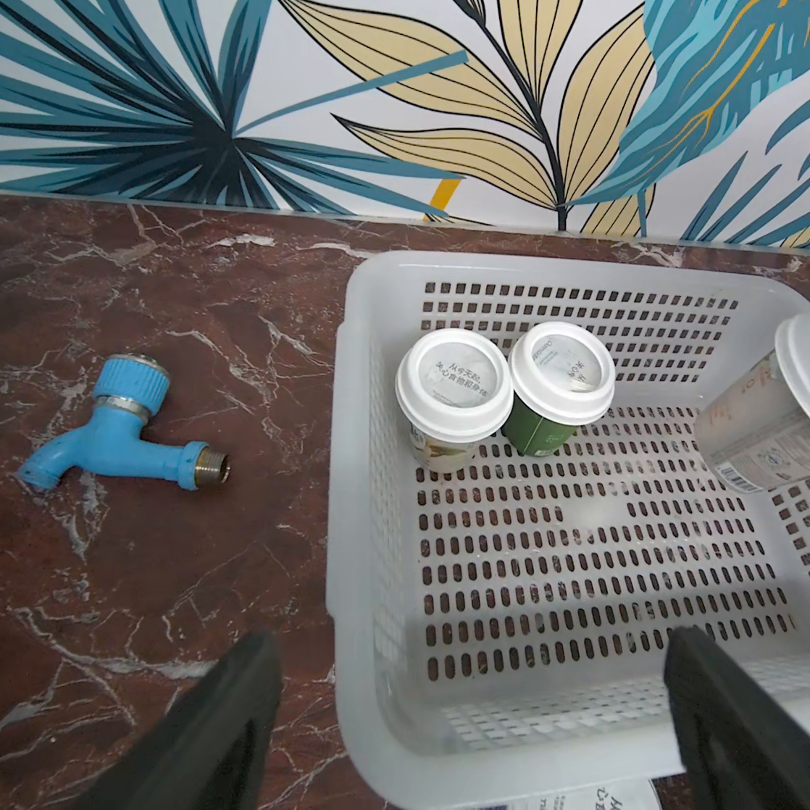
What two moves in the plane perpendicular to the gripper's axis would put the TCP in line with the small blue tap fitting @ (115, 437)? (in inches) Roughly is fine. left 8 in, down 3 in
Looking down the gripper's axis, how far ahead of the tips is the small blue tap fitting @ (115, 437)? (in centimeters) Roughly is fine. about 18 cm
